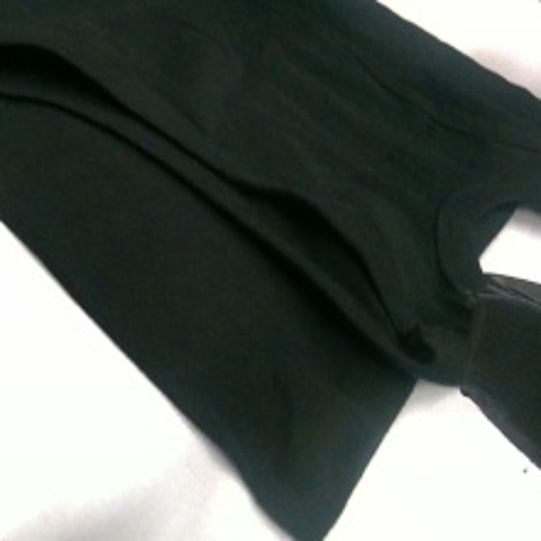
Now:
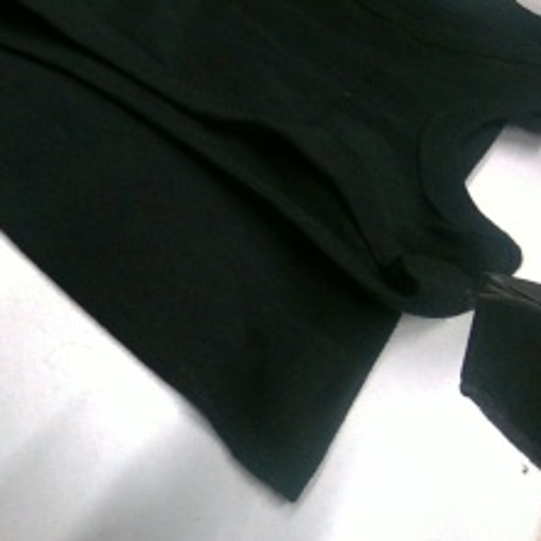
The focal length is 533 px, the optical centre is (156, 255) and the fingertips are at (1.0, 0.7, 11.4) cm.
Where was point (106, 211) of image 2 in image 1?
[147, 264]
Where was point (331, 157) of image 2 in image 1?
[356, 229]
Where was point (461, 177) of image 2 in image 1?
[475, 254]
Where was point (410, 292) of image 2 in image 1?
[426, 361]
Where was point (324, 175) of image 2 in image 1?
[349, 245]
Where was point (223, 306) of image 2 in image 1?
[251, 359]
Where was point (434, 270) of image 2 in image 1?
[449, 341]
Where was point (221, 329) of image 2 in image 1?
[249, 380]
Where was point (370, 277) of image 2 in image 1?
[390, 344]
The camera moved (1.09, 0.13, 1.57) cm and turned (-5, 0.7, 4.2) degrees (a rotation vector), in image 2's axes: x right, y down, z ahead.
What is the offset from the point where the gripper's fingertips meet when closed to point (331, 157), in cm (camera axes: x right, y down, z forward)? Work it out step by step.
Match in image 1: (356, 229)
Lens distortion: small
With the camera's turn undone = (356, 229) rotated by (5, -0.7, -4.2) degrees = (346, 168)
Disparity in x = 346 - 331 = 15 px
Pixels from centre = 346 - 156 = 190 px
Depth = (focal length * move right - pixels from centre * move ahead) / disparity = (533 * 1.09 - 190 * 1.57) / 15 = (580.97 - 298.3) / 15 = 282.67 / 15 = 18.8 cm
Right of the camera = (x - centre x) * depth / focal length = (331 - 156) * 18.8 / 533 = 6.2 cm
Down from the camera = (y - centre y) * depth / focal length = (157 - 255) * 18.8 / 533 = -3.5 cm
Offset = (right, down, depth) - fingertips = (6.2, -3.5, 18.8) - (1.0, 0.7, 11.4) = (5.2, -4.2, 7.4) cm
Between the fingers? no
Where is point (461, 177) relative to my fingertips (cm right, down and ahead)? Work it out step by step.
Match in image 1: (475, 254)
Lens distortion: small
With the camera's turn undone = (475, 254) rotated by (5, -0.7, -4.2) degrees = (465, 184)
Disparity in y = 184 - 177 = 7 px, too small to triangulate
Depth by eye: about 21.6 cm
Right of the camera = (x - centre x) * depth / focal length = (461 - 156) * 21.6 / 533 = 12.4 cm
Down from the camera = (y - centre y) * depth / focal length = (177 - 255) * 21.6 / 533 = -3.2 cm
Offset = (right, down, depth) - fingertips = (12.4, -3.2, 21.6) - (1.0, 0.7, 11.4) = (11.4, -3.9, 10.2) cm
Between the fingers? no
